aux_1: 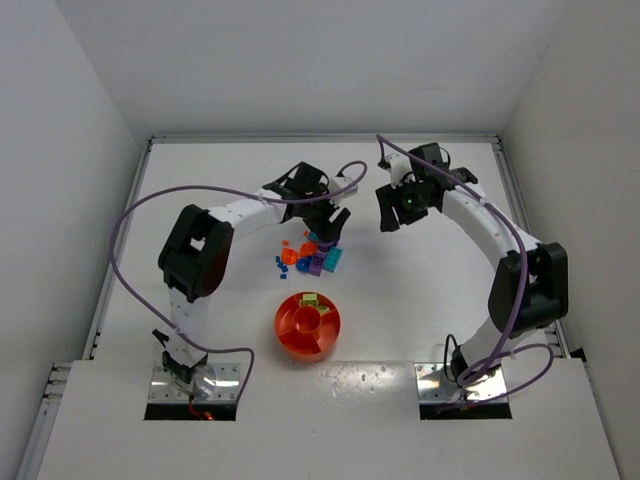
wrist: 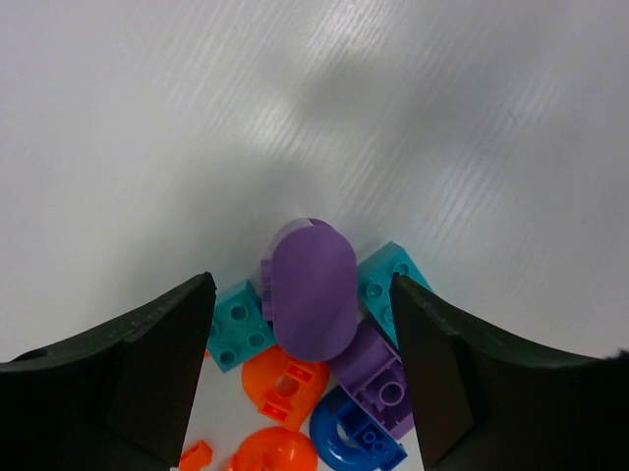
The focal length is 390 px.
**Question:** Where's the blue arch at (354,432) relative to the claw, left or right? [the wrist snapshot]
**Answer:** right

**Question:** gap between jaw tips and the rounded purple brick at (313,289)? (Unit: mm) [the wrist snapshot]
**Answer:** around 22 millimetres

